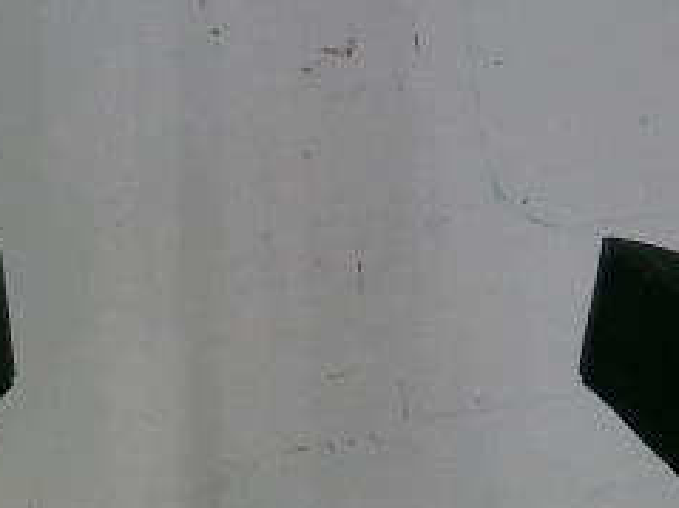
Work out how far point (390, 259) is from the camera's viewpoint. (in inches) 10.4 in.
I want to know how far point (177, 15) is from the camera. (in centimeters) 24.4 cm.
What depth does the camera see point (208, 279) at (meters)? 0.242 m.
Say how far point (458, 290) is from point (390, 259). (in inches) 1.3 in.
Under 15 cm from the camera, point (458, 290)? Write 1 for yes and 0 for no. 0
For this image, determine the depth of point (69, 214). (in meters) 0.227 m.
